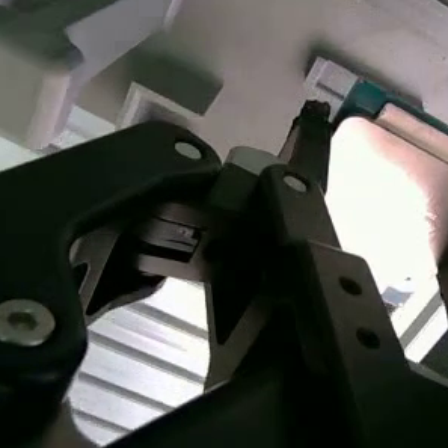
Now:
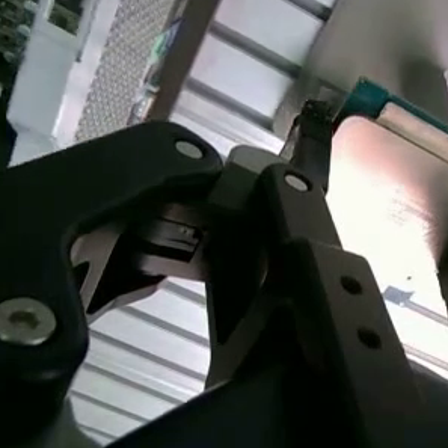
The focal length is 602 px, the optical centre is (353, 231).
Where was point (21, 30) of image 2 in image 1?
out of view
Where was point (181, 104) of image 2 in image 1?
out of view
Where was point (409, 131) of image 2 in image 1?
moved
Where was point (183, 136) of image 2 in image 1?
on the gripper
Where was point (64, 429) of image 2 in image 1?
on the gripper
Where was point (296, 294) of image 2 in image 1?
on the gripper
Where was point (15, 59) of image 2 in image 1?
out of view
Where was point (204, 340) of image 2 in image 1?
out of view
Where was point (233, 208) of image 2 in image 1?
on the gripper
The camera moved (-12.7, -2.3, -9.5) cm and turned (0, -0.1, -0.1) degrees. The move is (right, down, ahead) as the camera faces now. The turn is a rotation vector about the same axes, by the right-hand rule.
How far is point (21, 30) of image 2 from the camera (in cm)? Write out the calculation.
Same point in image 1: out of view, so can't triangulate
Depth by eye: about 33.6 cm
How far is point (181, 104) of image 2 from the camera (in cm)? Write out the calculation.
Same point in image 1: out of view, so can't triangulate
Depth by eye: about 38.7 cm
